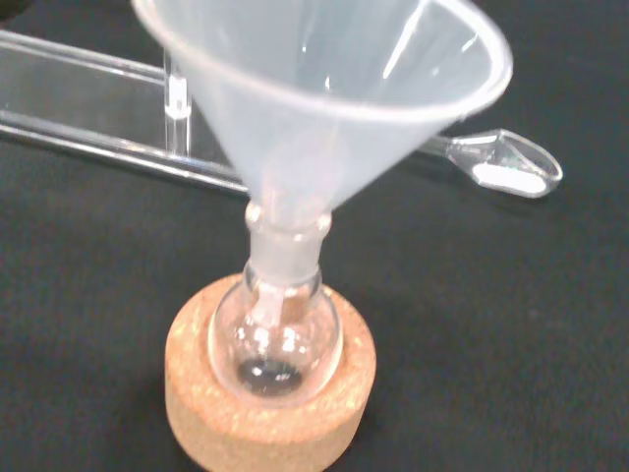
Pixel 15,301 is 0.0 centimetres above the tabletop.
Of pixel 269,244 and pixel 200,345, pixel 269,244 is higher.
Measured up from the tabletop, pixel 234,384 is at 3.3 centimetres.
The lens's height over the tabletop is 21.0 centimetres.
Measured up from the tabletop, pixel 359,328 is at 3.1 centimetres.
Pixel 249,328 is 4.9 centimetres above the tabletop.
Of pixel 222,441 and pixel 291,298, pixel 222,441 is lower.
